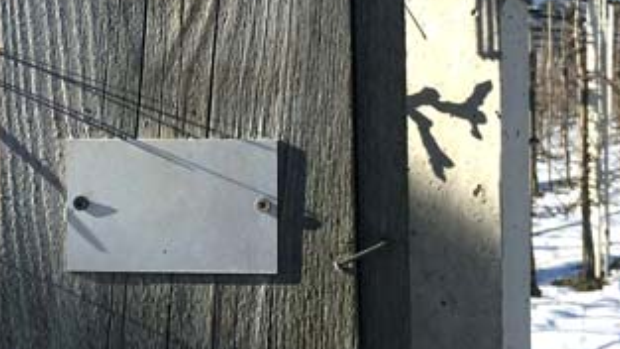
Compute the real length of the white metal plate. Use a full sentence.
The true length of the white metal plate, not its pixel size, is 3.3 in.
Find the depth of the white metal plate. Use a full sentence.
The estimated depth of the white metal plate from the camera is 21.5 in.
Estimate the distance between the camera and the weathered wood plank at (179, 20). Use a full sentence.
The z-distance from the camera to the weathered wood plank at (179, 20) is 22.3 in.
